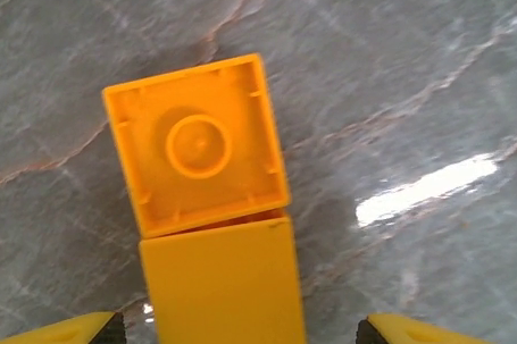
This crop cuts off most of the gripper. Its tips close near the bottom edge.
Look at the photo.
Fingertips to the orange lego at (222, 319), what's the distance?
approximately 0.5 cm

